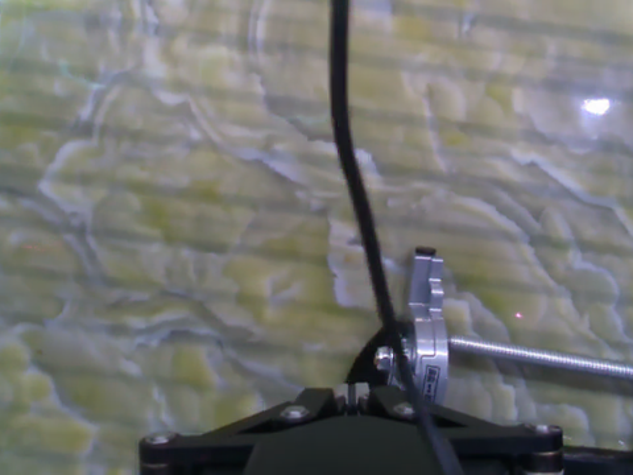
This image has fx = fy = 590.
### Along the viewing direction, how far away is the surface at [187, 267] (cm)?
about 49.4 cm

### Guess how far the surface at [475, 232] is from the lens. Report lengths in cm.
about 47.1 cm

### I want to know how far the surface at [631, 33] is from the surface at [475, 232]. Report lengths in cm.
about 18.9 cm

